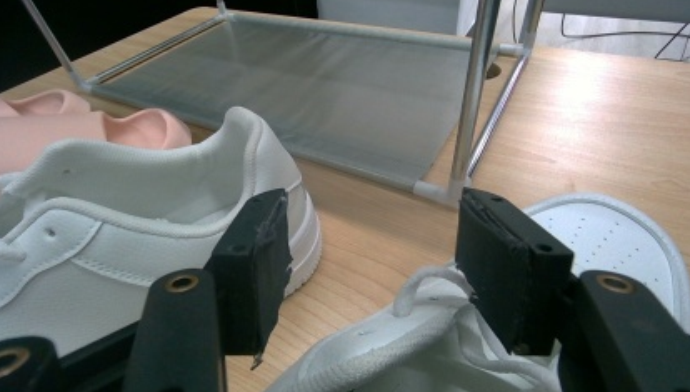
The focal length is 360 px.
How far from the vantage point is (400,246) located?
24.2 cm

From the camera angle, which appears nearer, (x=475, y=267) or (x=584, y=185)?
(x=475, y=267)

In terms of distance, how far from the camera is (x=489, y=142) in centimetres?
30.7

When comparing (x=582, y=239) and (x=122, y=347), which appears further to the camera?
(x=582, y=239)

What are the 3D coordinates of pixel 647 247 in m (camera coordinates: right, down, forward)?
(0.137, 0.023, 0.163)

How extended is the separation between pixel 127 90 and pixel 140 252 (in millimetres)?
371

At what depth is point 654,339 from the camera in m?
0.05

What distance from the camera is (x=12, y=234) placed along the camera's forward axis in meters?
0.14

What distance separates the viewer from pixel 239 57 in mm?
478

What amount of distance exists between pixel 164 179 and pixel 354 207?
129mm

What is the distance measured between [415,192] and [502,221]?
187 mm

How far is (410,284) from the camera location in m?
0.11

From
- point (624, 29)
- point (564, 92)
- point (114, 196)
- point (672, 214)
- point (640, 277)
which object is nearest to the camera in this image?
point (640, 277)

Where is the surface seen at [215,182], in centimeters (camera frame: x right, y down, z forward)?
(-8.2, -0.8, 22.9)

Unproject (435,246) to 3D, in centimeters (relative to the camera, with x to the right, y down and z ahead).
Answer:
(6.0, 3.3, 23.9)

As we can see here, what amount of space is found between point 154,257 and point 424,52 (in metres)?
0.39

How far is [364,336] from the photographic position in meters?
0.10

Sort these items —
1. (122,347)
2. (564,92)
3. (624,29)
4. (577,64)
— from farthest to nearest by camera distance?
(624,29), (577,64), (564,92), (122,347)

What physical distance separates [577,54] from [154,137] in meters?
0.45

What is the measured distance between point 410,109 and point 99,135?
26.6 centimetres

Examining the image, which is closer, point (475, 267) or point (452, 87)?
point (475, 267)

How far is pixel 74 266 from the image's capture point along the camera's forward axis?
0.479 ft

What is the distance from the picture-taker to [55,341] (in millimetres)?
153
